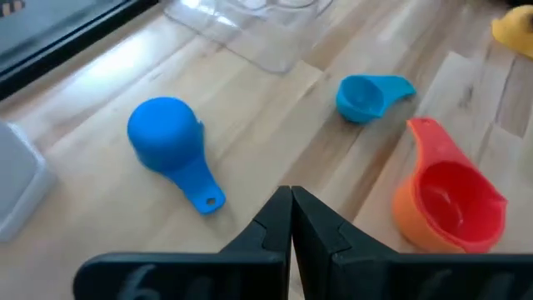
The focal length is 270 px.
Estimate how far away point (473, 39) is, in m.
0.438
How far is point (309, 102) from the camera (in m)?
0.351
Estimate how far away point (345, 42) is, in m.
0.410
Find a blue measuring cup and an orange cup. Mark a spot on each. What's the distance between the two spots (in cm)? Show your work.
Blue measuring cup: pixel (369, 92), depth ≈ 34.2 cm
Orange cup: pixel (448, 203), depth ≈ 27.6 cm
Gap in the image plane ≈ 14.1 cm
Depth gap = 34.2 - 27.6 = 6.6 cm
Distance = √(gap in the image plane² + depth gap²) = √(14.1² + 6.6²) = 15.6 cm
